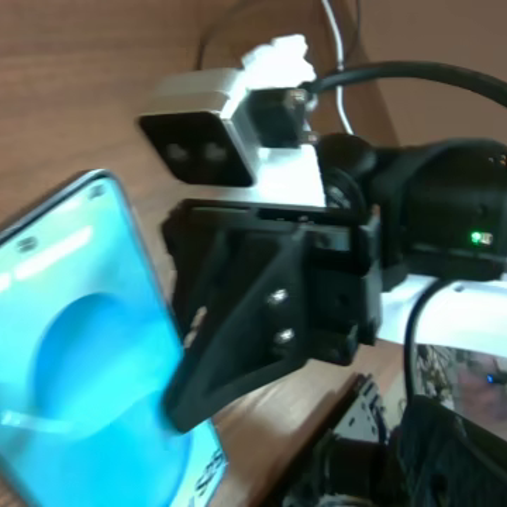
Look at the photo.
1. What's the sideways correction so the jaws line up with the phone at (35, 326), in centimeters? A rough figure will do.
Estimate: 4 centimeters to the left.
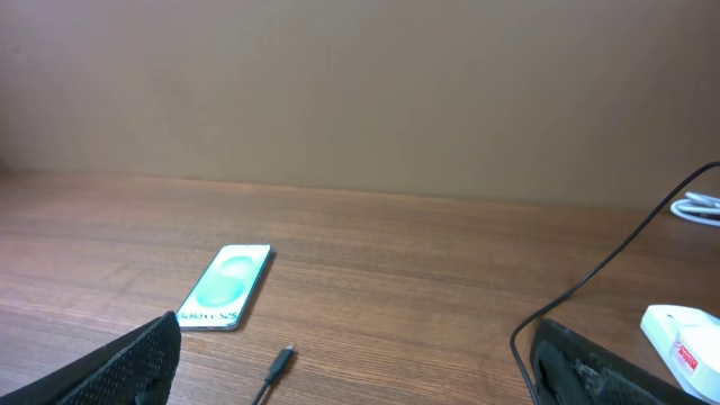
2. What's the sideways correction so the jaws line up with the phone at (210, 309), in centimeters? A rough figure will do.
Estimate: 15 centimeters to the left.
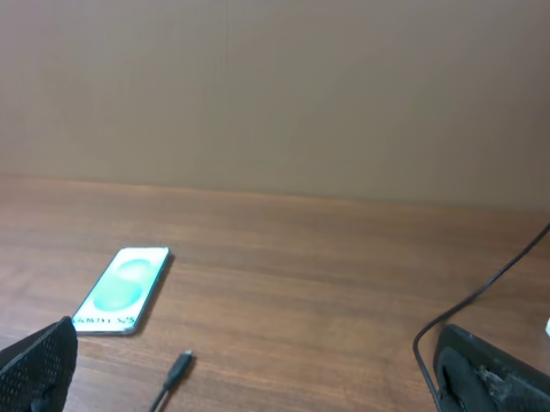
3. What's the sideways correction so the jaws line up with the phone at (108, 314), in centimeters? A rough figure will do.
Estimate: 15 centimeters to the left.
